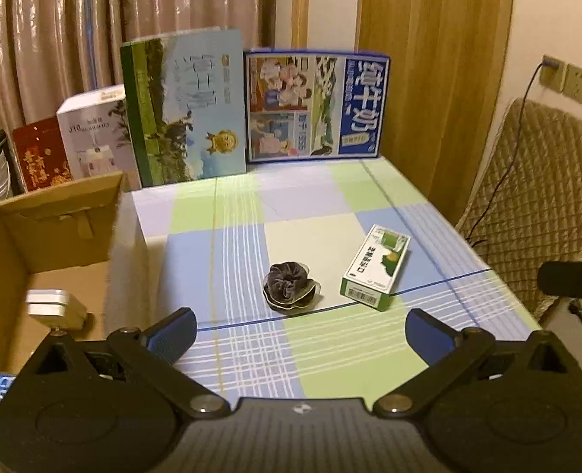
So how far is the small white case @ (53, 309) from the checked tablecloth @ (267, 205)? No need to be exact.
About 36 cm.
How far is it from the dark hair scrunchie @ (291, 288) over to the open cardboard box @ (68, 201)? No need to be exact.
About 29 cm.
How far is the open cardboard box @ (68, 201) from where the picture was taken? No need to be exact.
About 33 cm.
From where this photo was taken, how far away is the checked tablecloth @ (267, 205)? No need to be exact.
About 52 cm.
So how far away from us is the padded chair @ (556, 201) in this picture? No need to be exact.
About 59 cm.
